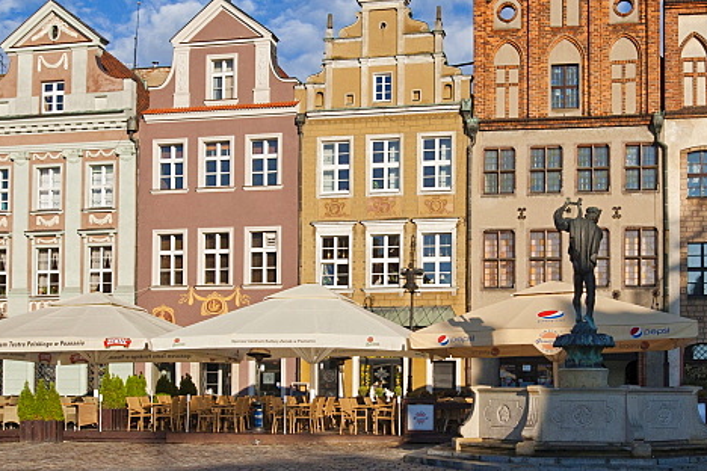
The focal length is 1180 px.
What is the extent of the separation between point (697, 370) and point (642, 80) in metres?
8.66

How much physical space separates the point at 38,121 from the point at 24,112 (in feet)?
2.32

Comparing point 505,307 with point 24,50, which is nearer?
point 505,307

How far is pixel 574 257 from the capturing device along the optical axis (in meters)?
18.7

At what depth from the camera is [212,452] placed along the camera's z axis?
22.1 meters

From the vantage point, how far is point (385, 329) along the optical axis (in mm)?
24329

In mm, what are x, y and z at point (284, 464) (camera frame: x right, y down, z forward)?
(-1120, 3742, 19331)

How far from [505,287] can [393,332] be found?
1135cm

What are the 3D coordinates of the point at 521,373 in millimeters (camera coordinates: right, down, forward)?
(4985, 4088, 34797)

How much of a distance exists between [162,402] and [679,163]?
17082mm

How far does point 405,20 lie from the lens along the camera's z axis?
119ft

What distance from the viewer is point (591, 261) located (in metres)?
18.8

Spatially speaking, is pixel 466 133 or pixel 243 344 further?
pixel 466 133

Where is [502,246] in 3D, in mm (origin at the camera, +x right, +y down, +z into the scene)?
(4449, 340, 35243)

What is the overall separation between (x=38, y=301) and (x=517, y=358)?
50.9 feet

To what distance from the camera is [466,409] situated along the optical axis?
2470 centimetres

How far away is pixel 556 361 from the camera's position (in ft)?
84.8

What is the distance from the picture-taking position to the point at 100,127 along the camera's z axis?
3855 cm

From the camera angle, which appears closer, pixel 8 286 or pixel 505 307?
pixel 505 307

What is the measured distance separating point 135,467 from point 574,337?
7.34 m

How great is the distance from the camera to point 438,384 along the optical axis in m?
35.1
